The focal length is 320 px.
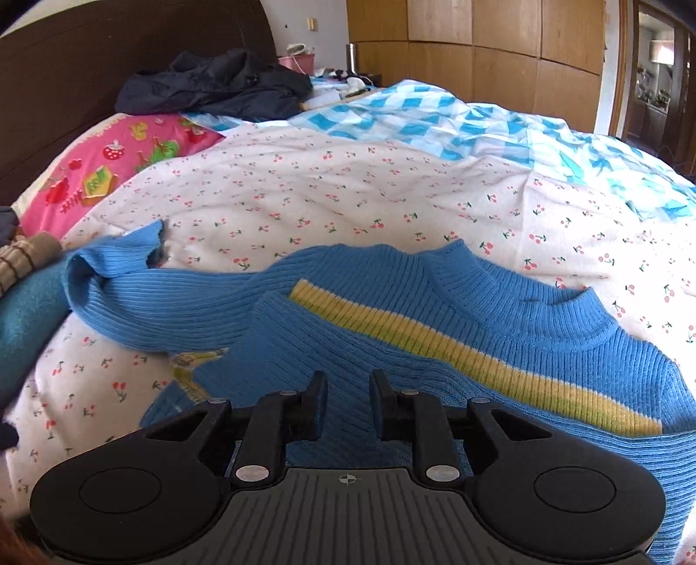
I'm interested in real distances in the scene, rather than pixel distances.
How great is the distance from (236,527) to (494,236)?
301 millimetres

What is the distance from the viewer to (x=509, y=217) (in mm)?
297

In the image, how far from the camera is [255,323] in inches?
7.95

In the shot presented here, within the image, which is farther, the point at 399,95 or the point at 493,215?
the point at 399,95

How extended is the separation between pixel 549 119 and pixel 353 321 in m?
0.989

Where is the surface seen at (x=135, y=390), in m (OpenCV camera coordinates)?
(-0.150, 0.064, 0.186)

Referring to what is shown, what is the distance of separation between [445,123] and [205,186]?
50.1 centimetres

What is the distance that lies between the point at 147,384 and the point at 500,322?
0.247 meters

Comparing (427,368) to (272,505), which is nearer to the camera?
(272,505)

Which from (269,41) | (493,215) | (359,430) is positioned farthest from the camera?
(269,41)

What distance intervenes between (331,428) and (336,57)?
2.235 meters

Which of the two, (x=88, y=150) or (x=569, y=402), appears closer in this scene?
(x=569, y=402)

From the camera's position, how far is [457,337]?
19.9 cm

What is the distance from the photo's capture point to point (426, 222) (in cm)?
30.5

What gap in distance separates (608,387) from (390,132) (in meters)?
0.553

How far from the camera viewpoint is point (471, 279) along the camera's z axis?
0.222 m

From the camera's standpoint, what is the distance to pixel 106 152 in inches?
17.00

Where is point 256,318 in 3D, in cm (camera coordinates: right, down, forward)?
(-6.0, 1.2, 20.4)

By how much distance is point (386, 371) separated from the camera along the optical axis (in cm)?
17.7

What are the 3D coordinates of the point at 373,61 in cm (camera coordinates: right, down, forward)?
(16.7, -162.4, 177.4)

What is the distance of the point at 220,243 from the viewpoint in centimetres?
29.9

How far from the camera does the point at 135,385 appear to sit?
7.45 inches

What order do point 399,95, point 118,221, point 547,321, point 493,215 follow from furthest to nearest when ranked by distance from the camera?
point 399,95, point 118,221, point 493,215, point 547,321
